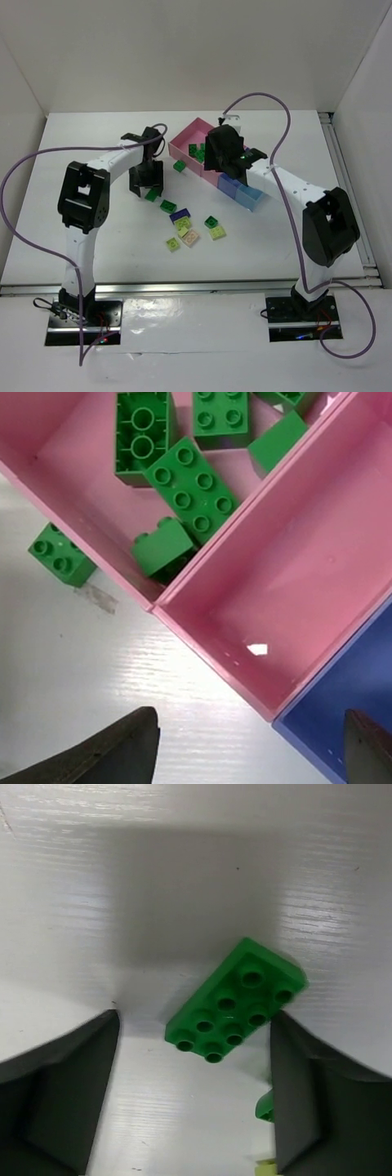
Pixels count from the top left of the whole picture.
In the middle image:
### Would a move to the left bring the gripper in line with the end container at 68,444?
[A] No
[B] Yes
B

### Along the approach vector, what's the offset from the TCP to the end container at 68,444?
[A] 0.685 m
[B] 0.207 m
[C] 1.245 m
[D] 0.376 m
B

